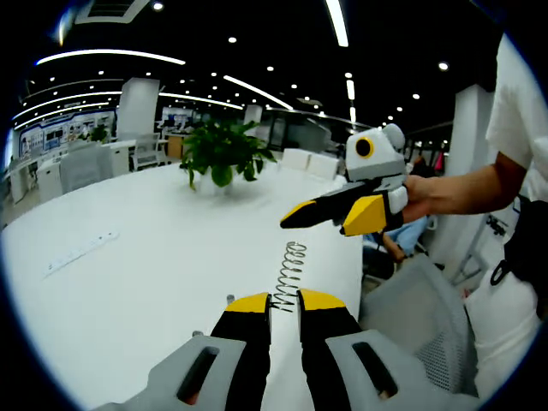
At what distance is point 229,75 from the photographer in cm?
413.3

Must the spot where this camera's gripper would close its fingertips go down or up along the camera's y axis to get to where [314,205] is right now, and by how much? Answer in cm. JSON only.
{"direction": "up", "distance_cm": 6.3}

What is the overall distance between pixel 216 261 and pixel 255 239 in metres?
0.14

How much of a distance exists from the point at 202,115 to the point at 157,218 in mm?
6487

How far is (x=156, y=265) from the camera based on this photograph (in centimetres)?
30.4

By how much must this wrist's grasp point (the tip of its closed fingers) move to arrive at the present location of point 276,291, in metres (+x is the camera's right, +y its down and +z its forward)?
(-0.012, 0.102, 0.212)

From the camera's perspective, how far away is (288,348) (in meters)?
0.22

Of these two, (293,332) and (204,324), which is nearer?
(204,324)

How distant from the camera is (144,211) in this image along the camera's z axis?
1.553 feet

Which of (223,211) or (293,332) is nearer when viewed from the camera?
(293,332)

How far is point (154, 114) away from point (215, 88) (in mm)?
2320

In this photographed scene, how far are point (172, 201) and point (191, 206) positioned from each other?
90mm

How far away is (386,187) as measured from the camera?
0.16 m

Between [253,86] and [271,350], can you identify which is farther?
[253,86]

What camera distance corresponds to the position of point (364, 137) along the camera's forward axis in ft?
0.68

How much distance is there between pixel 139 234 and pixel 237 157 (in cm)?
40.6

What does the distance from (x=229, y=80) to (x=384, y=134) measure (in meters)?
5.84

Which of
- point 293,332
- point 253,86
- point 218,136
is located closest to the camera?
point 293,332

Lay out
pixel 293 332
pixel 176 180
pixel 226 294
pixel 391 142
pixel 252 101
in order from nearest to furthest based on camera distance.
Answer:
pixel 391 142 → pixel 293 332 → pixel 226 294 → pixel 176 180 → pixel 252 101

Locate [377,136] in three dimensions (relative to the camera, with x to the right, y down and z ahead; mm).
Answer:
(125, -94, 198)

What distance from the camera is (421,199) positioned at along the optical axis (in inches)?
8.19

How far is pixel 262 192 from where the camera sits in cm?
83.5

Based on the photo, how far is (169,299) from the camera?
24.7 centimetres

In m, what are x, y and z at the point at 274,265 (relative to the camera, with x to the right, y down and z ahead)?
(-0.014, 0.128, 0.399)

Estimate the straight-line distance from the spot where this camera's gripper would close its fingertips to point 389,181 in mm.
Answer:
163

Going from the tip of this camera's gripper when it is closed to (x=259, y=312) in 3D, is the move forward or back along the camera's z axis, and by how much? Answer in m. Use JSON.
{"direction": "back", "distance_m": 0.034}

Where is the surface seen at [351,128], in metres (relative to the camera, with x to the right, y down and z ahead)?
(2.486, -2.836, 5.585)
